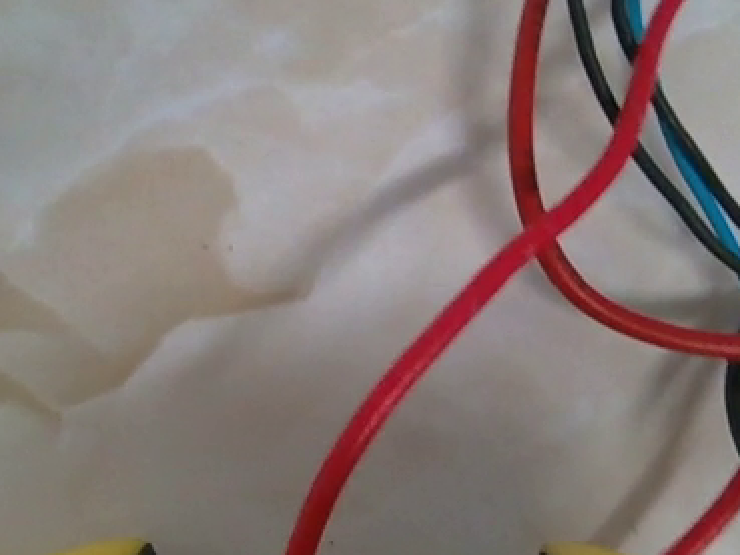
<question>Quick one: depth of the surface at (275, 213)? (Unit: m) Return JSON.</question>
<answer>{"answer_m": 0.104}</answer>
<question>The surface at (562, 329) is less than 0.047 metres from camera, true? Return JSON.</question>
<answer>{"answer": false}</answer>
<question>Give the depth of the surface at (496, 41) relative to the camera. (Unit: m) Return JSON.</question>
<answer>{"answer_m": 0.113}</answer>
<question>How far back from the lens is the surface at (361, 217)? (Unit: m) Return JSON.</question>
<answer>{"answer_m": 0.106}</answer>
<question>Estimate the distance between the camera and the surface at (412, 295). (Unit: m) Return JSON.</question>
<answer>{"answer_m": 0.105}</answer>
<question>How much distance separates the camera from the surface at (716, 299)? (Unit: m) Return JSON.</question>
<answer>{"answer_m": 0.111}</answer>
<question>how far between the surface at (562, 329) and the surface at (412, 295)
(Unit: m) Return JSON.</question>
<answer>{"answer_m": 0.021}</answer>
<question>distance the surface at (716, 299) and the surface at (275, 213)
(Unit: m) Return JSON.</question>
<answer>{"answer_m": 0.062}</answer>
